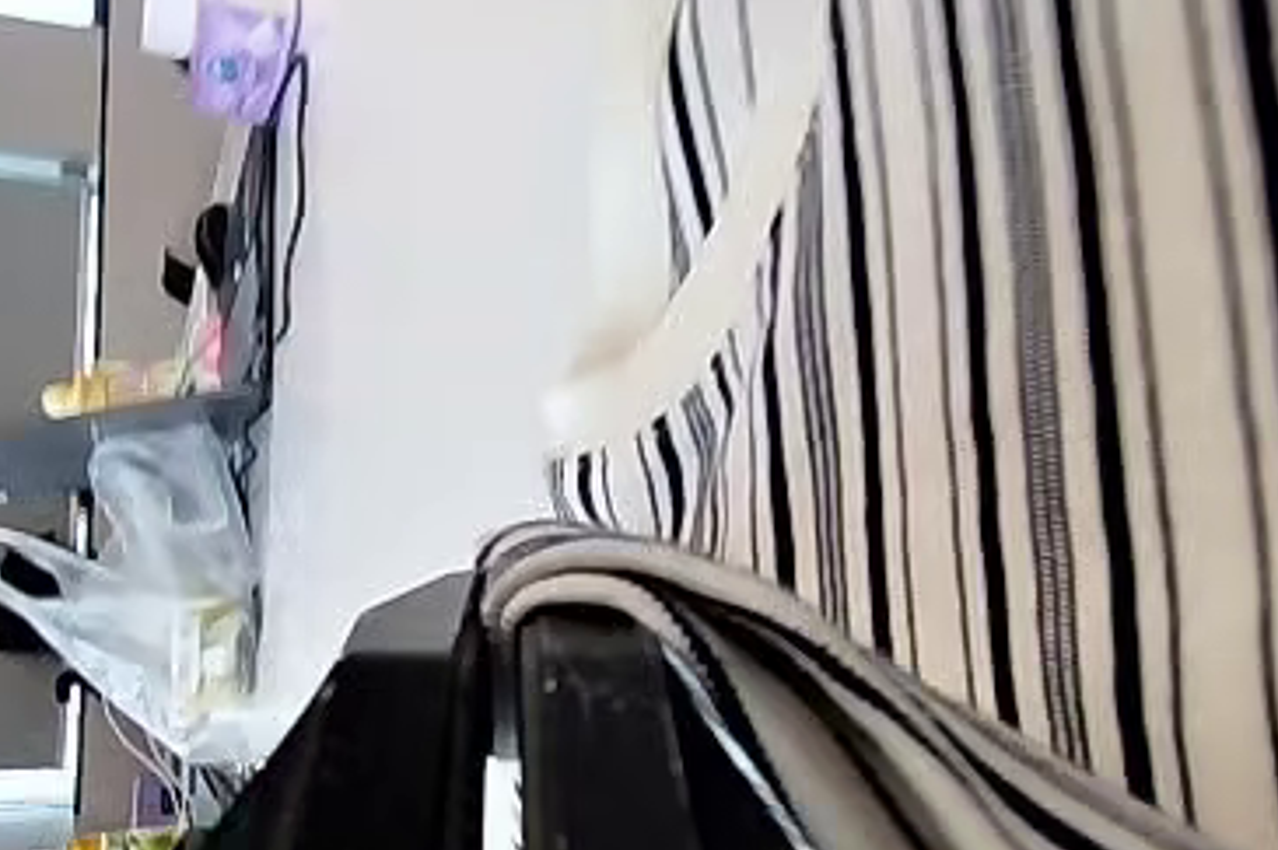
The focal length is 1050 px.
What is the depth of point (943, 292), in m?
0.135
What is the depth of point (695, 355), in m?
0.187
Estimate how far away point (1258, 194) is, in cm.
10.0
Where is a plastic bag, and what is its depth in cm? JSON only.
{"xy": [152, 617], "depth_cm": 77.2}
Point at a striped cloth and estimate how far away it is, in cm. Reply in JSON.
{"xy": [1171, 376], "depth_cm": 10.8}
